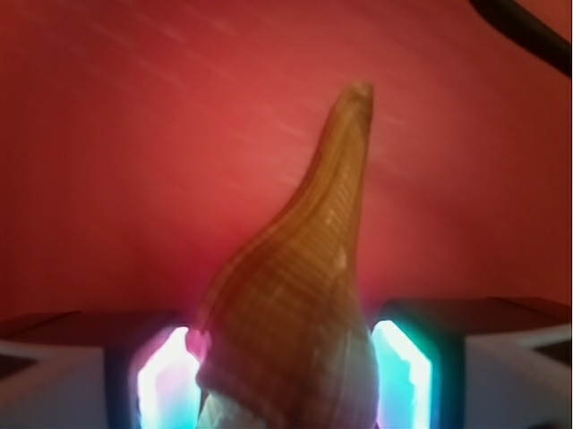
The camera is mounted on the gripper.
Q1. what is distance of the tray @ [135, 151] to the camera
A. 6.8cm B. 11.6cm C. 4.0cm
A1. A. 6.8cm

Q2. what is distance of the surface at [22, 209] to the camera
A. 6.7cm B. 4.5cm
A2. A. 6.7cm

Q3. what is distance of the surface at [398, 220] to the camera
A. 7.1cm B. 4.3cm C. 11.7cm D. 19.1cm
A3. A. 7.1cm

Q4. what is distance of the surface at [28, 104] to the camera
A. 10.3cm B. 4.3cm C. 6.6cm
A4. C. 6.6cm

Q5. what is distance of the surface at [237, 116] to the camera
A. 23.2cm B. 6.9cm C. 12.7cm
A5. B. 6.9cm

